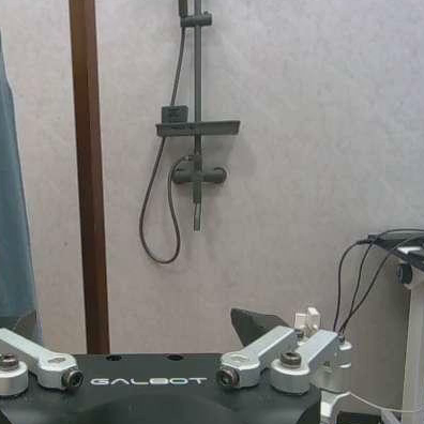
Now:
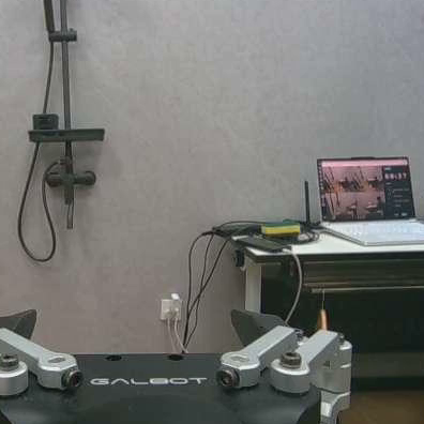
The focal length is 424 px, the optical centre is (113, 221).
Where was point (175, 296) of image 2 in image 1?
[313, 310]
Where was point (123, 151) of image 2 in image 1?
[259, 146]
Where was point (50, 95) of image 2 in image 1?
[180, 85]
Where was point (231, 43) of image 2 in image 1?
[400, 15]
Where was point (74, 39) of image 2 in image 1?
[209, 23]
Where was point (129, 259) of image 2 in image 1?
[259, 266]
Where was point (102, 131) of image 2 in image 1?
[235, 123]
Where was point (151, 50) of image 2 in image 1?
[297, 31]
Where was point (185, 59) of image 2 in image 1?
[339, 38]
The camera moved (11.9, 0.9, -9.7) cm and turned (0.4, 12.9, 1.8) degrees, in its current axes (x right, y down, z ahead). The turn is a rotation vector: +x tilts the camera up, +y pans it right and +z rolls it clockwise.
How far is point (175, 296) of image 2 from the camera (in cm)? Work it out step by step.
Match in image 1: (313, 310)
Lens distortion: small
With the camera's turn undone = (313, 310) rotated by (-0.4, -12.9, -1.8) degrees = (209, 302)
Shift in x = 209 - 175 = 34 px
Pixels from centre = 209 - 113 = 96 px
Depth = (focal length * move right - pixels from centre * move ahead) / shift = (424 * 11.9 - 96 * (-9.7)) / 34 = (5045.6 - (-931.2)) / 34 = 5976.8 / 34 = 175.8 cm
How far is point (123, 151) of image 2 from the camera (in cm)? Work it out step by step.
Match in image 1: (259, 146)
Lens distortion: small
With the camera's turn undone = (259, 146) rotated by (-0.4, -12.9, -1.8) degrees = (156, 150)
Shift in x = 156 - 123 = 33 px
Pixels from centre = 156 - 113 = 43 px
Depth = (focal length * move right - pixels from centre * move ahead) / shift = (424 * 11.9 - 43 * (-9.7)) / 33 = (5045.6 - (-417.1)) / 33 = 5462.7 / 33 = 165.5 cm
